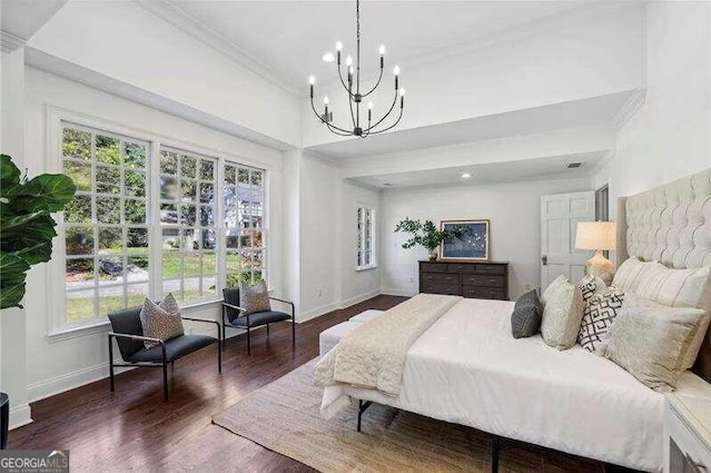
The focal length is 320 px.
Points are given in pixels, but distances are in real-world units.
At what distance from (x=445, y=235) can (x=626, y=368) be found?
463 centimetres

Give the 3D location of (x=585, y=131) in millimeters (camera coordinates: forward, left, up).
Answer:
(3784, -2745, 1246)

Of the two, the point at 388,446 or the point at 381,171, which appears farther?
the point at 381,171

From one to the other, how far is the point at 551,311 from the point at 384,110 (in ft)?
9.48

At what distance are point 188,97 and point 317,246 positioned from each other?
2.72 m

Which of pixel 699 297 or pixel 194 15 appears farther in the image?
pixel 194 15

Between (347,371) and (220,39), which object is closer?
(347,371)

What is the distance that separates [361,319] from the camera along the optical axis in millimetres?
3107

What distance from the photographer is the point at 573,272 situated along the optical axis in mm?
4909

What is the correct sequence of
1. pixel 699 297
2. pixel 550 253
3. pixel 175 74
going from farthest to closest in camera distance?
pixel 550 253 > pixel 175 74 > pixel 699 297

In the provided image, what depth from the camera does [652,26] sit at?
2590mm

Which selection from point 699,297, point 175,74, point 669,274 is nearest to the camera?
point 699,297

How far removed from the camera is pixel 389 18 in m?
3.01

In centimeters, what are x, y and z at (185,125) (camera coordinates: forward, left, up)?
(354, 190, 124)

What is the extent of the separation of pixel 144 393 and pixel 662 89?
474 centimetres

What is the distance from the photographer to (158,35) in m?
2.94

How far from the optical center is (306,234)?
4.89 m

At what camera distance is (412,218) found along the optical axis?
6716 millimetres

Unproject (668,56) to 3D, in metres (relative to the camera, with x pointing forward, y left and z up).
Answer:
(2.30, -2.27, 1.31)

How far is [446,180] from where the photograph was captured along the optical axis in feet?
19.4

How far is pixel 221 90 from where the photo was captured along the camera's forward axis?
351 centimetres

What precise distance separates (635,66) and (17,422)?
214 inches

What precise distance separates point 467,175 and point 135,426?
17.0ft
